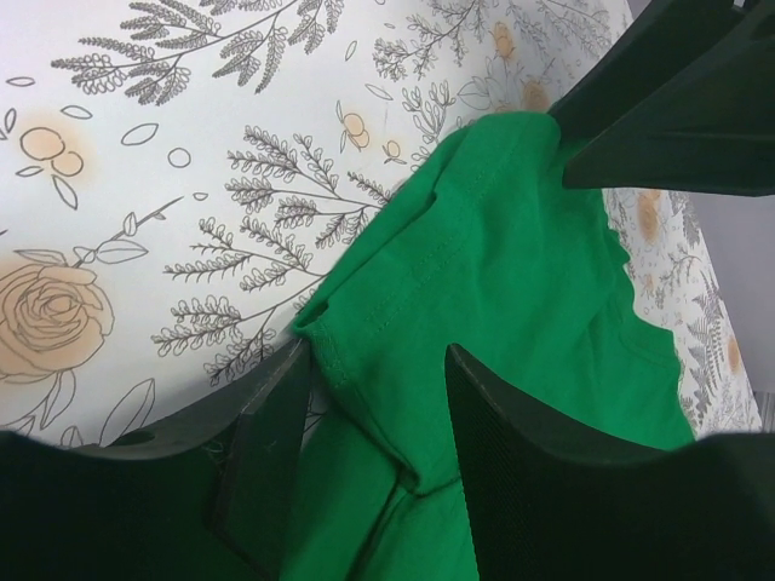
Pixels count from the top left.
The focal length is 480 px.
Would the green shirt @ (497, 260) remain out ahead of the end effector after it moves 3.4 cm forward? Yes
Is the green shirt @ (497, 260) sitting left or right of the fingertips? Right
